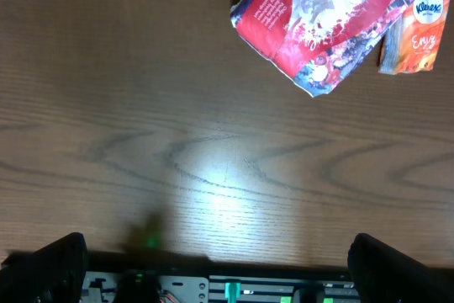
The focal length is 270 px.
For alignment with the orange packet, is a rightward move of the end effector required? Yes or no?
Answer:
Yes
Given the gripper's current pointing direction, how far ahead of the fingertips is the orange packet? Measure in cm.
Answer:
21.9 cm
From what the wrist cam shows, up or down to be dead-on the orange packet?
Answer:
Up
